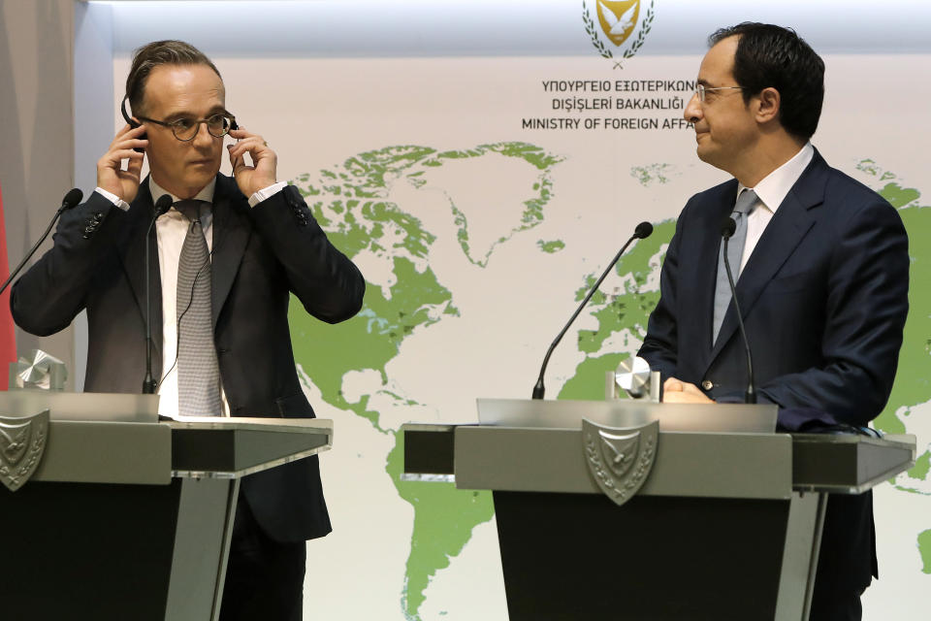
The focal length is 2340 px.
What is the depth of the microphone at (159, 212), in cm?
461.5
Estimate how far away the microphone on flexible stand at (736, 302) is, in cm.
412.1
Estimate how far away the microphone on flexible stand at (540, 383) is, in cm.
450.8
